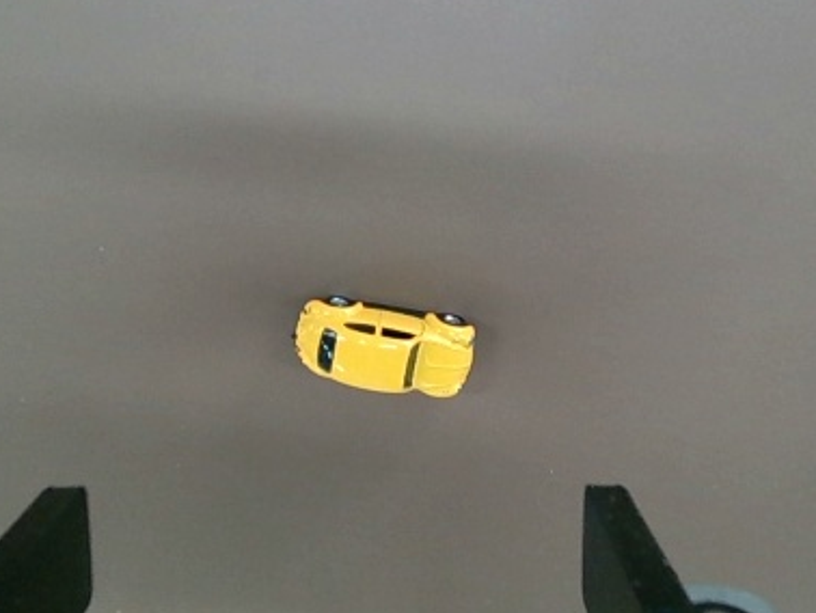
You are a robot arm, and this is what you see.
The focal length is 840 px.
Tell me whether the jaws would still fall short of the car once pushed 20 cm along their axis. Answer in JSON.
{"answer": true}
